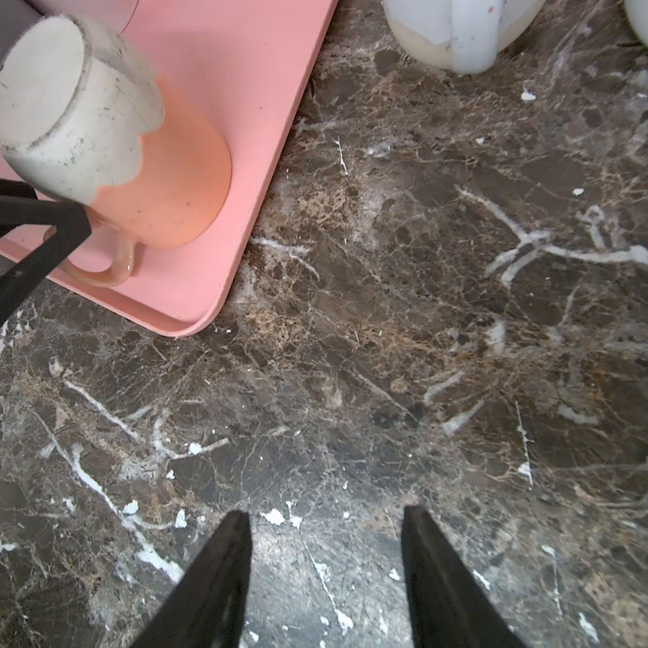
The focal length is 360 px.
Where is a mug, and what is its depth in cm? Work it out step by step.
Pixel: (102, 136)
Opposite edges: (29, 182), (179, 92)
Size in pixels = √((179 − 29)² + (182 − 92)²) = 175 px
True size ≈ 8.7 cm
Depth = focal length × true size / size in pixels = 360 × 8.7 / 175 = 17.9 cm
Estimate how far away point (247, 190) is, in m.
0.24
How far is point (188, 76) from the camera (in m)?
0.27
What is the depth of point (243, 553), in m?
0.09
